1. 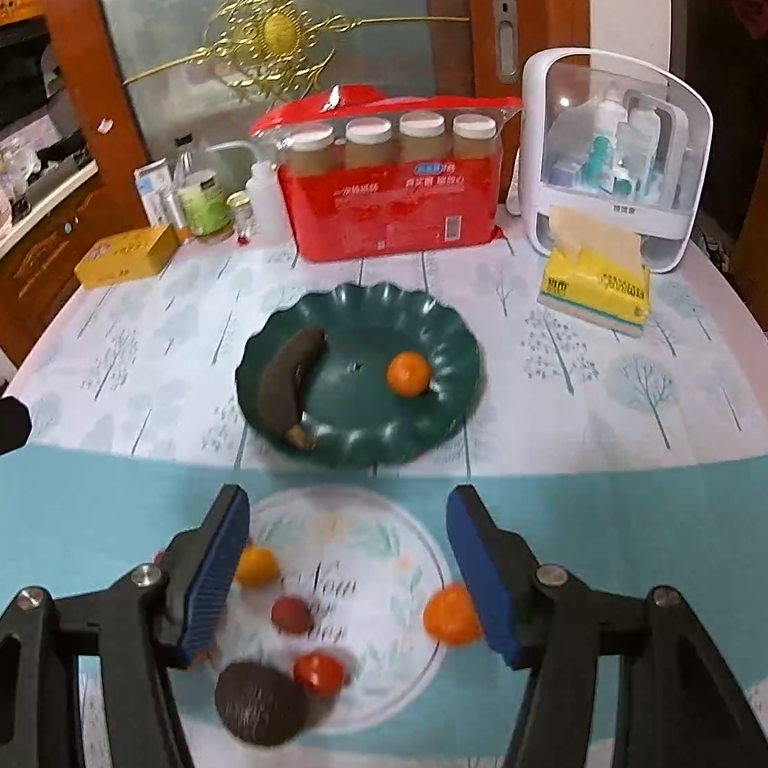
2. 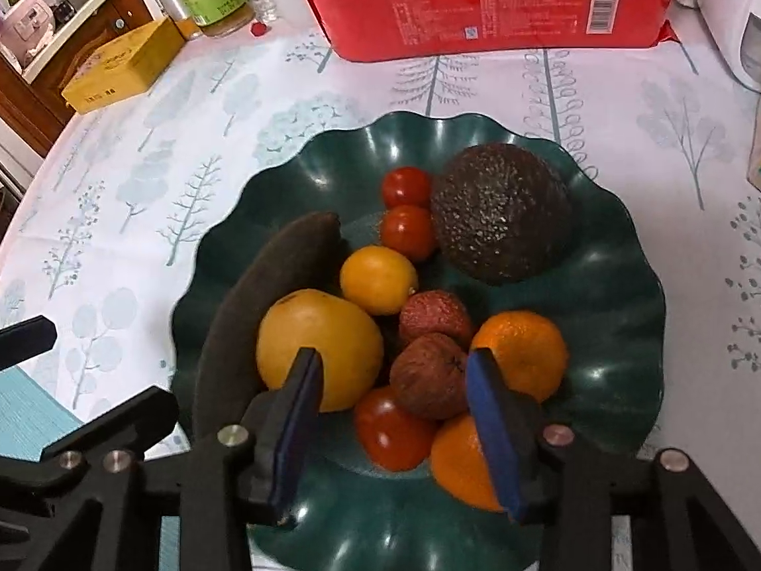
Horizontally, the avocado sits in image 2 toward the right.
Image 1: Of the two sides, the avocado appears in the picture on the left.
